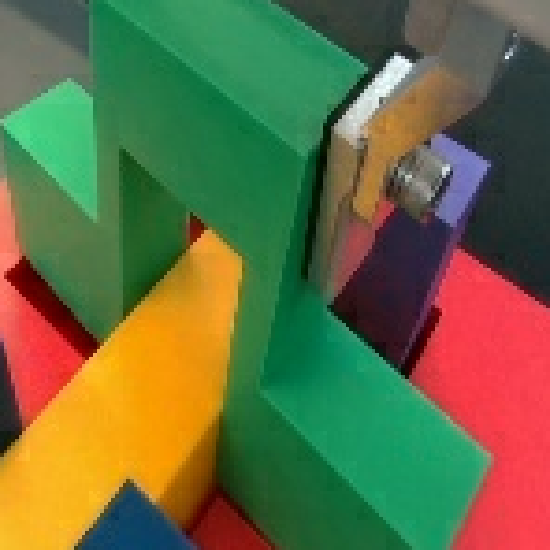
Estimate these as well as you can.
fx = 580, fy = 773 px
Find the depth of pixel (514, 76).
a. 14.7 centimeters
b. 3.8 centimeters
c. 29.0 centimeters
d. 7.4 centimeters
c

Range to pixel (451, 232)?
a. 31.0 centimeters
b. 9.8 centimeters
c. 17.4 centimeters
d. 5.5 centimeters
c

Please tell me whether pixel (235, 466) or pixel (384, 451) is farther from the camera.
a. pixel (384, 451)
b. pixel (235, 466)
b

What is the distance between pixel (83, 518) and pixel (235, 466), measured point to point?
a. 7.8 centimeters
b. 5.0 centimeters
b

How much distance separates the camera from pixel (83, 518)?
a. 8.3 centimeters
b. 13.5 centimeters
b

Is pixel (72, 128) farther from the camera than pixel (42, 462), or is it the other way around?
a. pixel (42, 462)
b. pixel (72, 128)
b

